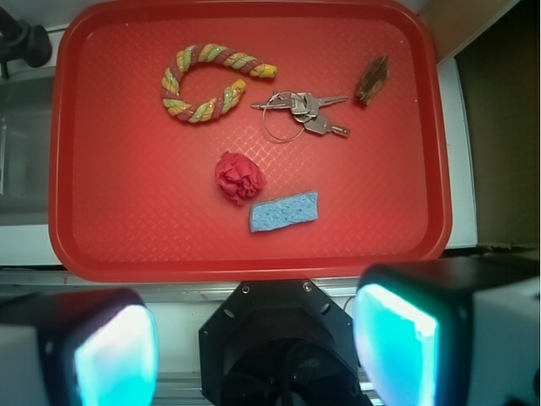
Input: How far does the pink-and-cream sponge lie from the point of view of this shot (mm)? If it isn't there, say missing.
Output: missing
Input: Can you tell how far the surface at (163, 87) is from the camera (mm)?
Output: 285 millimetres.
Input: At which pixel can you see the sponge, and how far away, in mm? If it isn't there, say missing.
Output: (285, 211), 267 millimetres
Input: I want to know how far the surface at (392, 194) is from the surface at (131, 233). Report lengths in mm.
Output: 277 millimetres.
